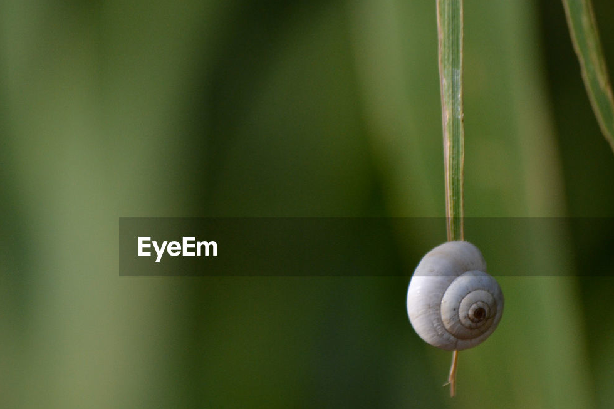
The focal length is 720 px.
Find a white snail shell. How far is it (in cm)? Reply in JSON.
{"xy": [453, 297], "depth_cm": 8.2}
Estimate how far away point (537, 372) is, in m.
0.098
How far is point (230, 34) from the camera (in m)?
0.111
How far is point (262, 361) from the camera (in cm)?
11.8
